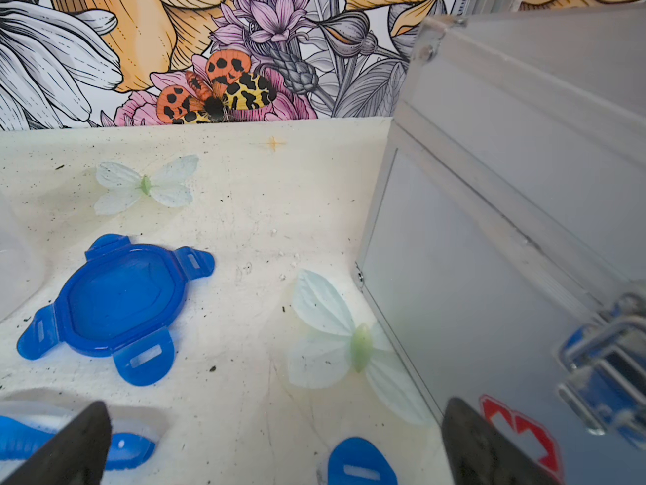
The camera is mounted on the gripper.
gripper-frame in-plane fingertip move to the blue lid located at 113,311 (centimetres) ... left: 10.9; down: 6.0
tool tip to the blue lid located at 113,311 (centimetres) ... 16.7
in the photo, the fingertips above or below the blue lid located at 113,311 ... below
